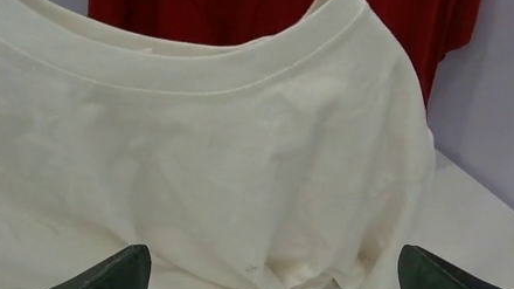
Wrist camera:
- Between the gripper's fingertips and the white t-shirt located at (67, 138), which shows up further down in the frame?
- The gripper's fingertips
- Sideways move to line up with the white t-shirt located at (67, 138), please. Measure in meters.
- Left 0.118m
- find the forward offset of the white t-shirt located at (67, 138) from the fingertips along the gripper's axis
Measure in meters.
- About 0.111m
